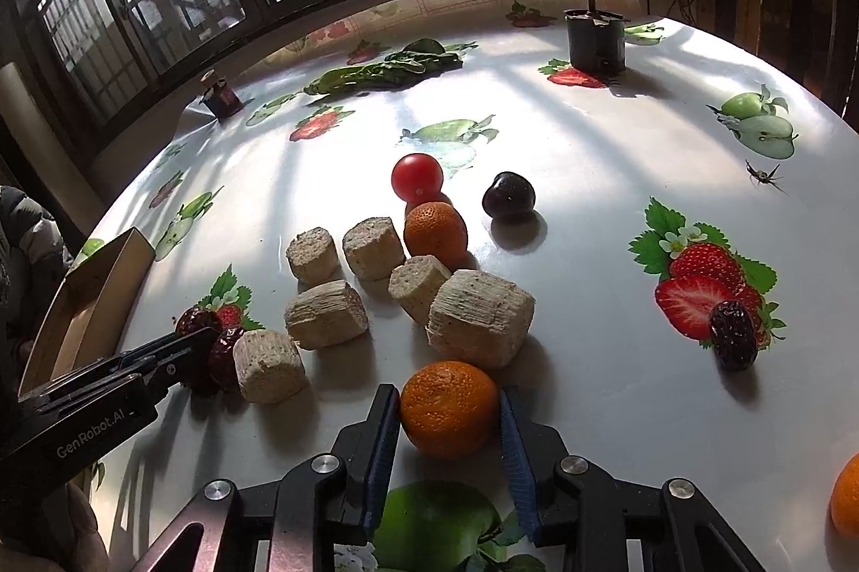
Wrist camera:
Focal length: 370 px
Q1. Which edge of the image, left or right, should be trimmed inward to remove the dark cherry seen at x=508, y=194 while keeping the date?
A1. Left.

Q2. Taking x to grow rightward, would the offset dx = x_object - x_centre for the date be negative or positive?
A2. Positive.

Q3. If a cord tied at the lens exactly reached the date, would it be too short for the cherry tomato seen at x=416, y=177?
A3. Yes.

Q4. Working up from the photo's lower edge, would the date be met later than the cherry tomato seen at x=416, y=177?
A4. No.

